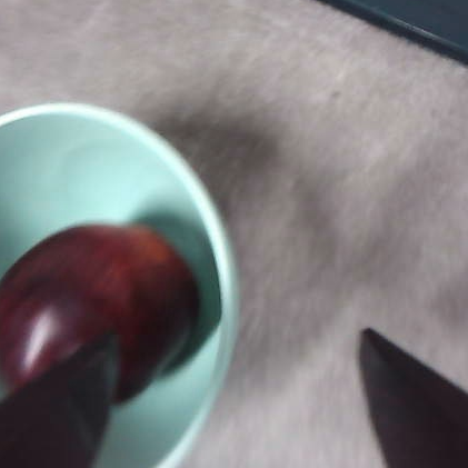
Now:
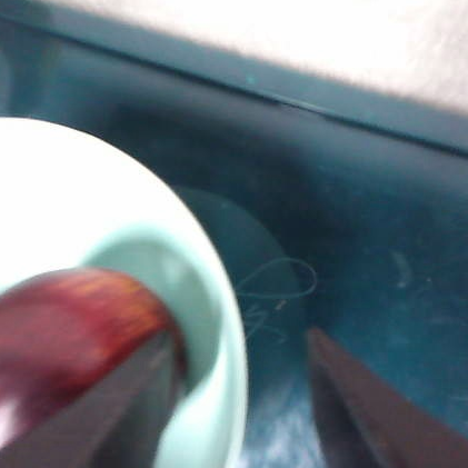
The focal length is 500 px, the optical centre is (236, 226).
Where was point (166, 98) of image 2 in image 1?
out of view
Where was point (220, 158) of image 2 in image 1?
out of view
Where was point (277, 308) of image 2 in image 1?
out of view
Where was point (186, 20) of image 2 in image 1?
out of view
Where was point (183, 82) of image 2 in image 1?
out of view
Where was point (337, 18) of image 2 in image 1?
out of view
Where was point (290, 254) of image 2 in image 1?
out of view
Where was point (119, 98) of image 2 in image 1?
out of view
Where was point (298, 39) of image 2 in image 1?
out of view
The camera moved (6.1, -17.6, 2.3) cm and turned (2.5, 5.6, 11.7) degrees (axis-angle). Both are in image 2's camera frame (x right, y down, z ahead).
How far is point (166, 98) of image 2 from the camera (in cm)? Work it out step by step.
Match in image 1: out of view, so can't triangulate
Depth ≈ 16.9 cm
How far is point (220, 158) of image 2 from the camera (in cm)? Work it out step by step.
Match in image 1: out of view, so can't triangulate
Depth ≈ 16.4 cm
